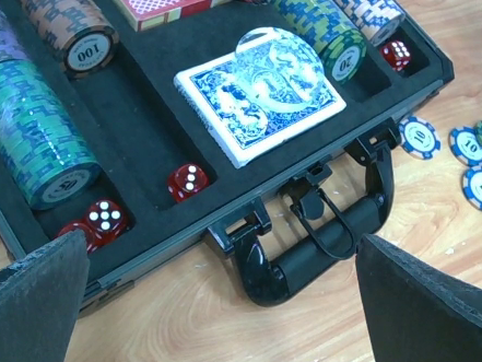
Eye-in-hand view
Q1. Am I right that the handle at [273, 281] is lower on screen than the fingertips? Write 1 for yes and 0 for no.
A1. 1

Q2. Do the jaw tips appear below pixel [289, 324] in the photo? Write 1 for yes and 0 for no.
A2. 0

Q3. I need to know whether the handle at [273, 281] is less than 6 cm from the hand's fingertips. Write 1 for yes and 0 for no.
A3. 0

